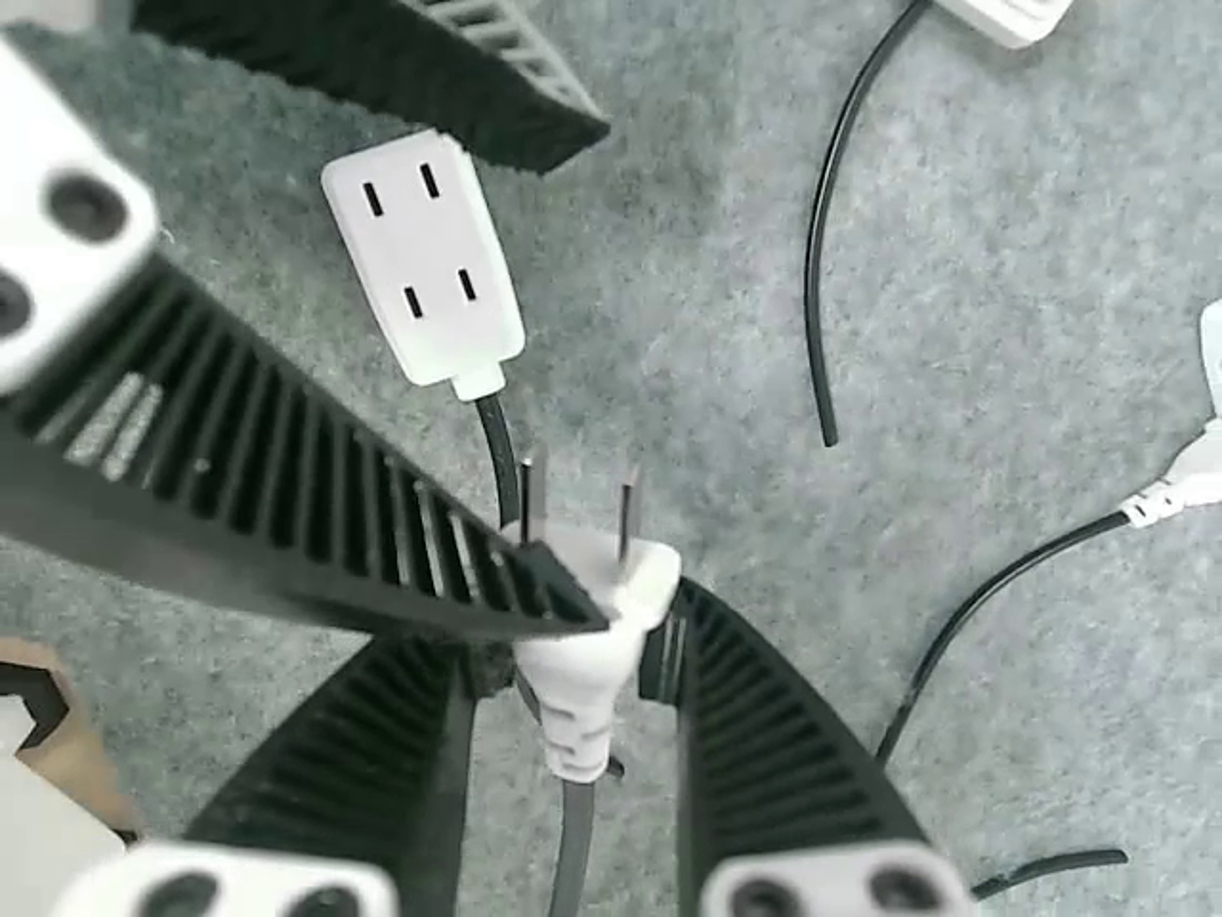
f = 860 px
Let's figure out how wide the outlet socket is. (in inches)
approx. 1.2 in
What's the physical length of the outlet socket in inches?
approx. 2.2 in
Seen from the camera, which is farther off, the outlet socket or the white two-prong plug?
the outlet socket
